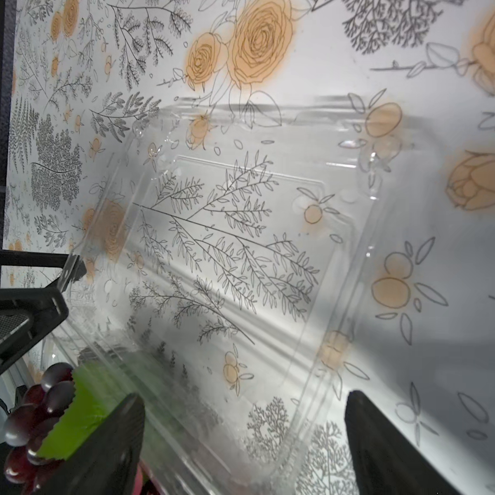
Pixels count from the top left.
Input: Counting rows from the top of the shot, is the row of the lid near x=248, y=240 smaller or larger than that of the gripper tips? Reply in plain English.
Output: The row number is smaller for the lid near x=248, y=240.
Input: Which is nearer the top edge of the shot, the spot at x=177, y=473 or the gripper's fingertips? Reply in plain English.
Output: The gripper's fingertips are closer to the top edge than the spot at x=177, y=473.
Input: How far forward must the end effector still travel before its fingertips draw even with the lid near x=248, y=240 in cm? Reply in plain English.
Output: I'd say 7.1 centimeters.
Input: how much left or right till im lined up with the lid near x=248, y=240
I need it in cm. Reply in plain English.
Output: Around 0.3 centimeters right.
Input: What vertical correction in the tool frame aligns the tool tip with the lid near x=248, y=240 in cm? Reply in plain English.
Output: Approximately 2.6 centimeters up.
